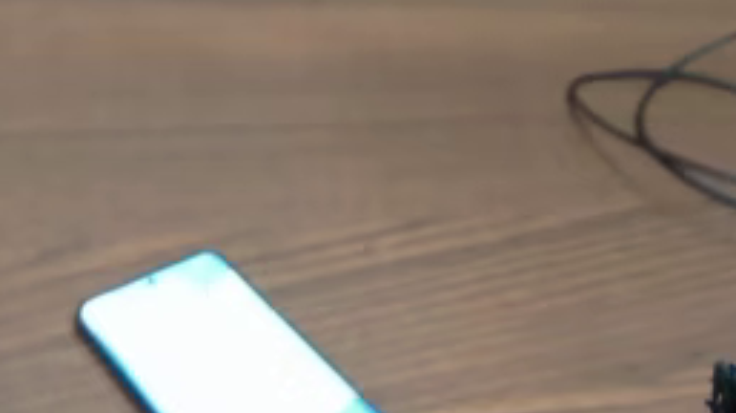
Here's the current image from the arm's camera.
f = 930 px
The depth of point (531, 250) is 0.512 meters.
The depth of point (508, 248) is 0.509 meters.
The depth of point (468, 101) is 0.626 meters.
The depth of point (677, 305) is 0.507 meters.
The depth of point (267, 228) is 0.472 meters.
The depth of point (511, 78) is 0.667 meters.
